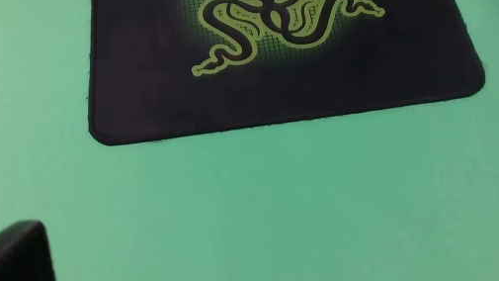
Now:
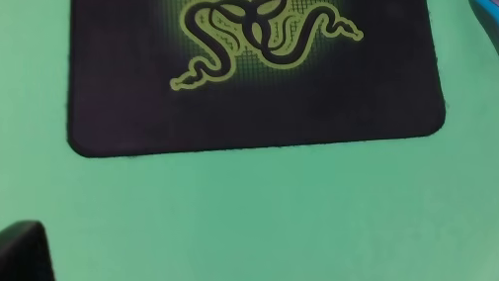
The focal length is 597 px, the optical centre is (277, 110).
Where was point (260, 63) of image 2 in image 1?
[281, 45]
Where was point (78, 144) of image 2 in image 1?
[100, 133]
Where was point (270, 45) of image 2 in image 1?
[290, 28]
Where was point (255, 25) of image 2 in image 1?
[273, 12]
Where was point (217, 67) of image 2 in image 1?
[238, 52]
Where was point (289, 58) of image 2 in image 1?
[310, 38]
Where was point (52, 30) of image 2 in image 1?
[74, 35]
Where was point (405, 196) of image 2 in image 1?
[453, 157]
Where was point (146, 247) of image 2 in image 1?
[174, 228]
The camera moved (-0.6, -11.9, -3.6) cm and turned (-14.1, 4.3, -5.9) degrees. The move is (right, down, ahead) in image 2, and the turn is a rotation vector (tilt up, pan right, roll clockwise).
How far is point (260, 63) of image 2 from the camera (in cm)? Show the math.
Match in image 1: (281, 45)
Lens distortion: small
With the camera's turn undone = (281, 45) rotated by (14.1, -4.3, 5.9) degrees = (250, -113)
Parallax in y = -113 − 63 = -176 px
Pixels from centre = -113 − 110 = -223 px
Depth = (focal length × move down − pixels from centre × move ahead) / parallax = (597 × (-11.9) − (-223) × (-3.6)) / (-176) = (-7104.3 − 802.8) / (-176) = -7907.1 / (-176) = 44.9 cm
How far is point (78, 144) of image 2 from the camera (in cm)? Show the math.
Match in image 1: (100, 133)
Lens distortion: small
With the camera's turn undone = (100, 133) rotated by (14.1, -4.3, 5.9) degrees = (51, -39)
Parallax in y = -39 − 144 = -183 px
Pixels from centre = -39 − 110 = -149 px
Depth = (focal length × move down − pixels from centre × move ahead) / parallax = (597 × (-11.9) − (-149) × (-3.6)) / (-183) = (-7104.3 − 536.4) / (-183) = -7640.7 / (-183) = 41.8 cm
